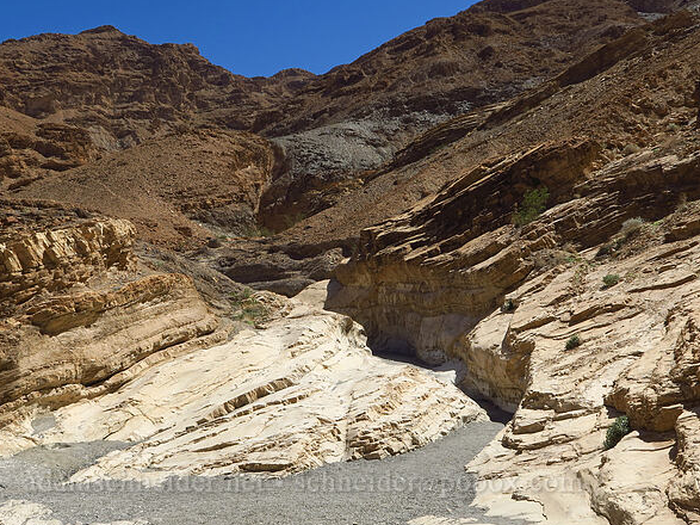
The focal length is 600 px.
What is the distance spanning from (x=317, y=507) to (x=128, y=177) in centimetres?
4285

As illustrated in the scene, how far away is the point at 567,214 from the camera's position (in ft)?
60.6

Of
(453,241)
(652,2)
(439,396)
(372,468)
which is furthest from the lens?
(652,2)

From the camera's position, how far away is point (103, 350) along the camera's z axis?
1371 cm

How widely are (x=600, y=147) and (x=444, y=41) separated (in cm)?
5790

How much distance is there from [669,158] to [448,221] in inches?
304

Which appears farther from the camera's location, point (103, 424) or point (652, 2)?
point (652, 2)

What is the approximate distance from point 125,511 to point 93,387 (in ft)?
16.5

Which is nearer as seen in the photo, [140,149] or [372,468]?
[372,468]

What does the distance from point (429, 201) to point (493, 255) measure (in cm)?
746

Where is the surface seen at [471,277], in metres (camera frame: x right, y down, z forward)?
(3.73, 0.45, 18.91)

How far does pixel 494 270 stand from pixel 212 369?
8828 mm

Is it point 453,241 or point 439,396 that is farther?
point 453,241

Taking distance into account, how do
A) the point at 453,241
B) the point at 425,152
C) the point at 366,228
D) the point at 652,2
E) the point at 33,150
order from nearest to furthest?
the point at 453,241, the point at 366,228, the point at 425,152, the point at 33,150, the point at 652,2

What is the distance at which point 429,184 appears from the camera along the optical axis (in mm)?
35281

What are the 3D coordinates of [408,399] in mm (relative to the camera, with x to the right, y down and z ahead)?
(1304, 3109, 13858)

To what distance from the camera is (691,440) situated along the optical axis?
7097 mm

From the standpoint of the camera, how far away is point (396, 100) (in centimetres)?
6440

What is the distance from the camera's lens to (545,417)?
10556 mm

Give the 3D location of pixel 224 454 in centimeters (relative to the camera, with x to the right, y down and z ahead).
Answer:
(-239, 362, 1126)

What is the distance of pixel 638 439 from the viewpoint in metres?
8.09

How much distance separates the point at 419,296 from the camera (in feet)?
70.5

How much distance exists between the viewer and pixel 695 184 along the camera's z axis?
1589 centimetres
